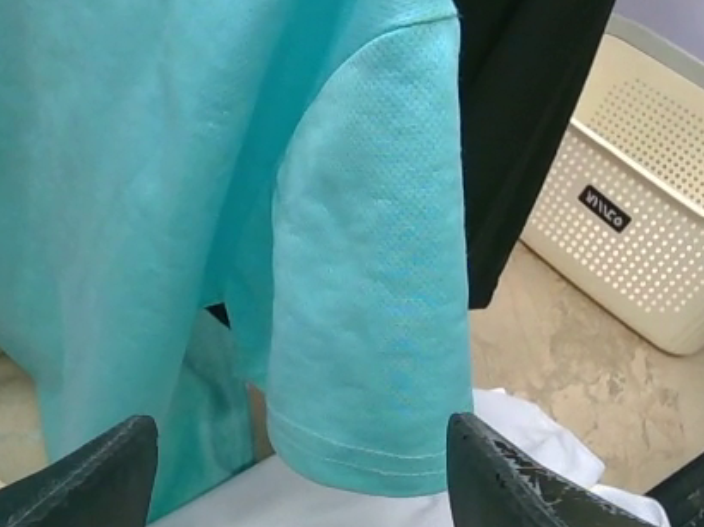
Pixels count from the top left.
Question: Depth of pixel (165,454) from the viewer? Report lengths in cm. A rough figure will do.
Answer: 43cm

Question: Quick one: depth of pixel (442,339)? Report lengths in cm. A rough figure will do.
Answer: 19cm

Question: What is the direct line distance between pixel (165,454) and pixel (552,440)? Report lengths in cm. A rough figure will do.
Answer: 31cm

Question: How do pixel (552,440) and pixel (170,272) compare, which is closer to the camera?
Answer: Pixel (170,272)

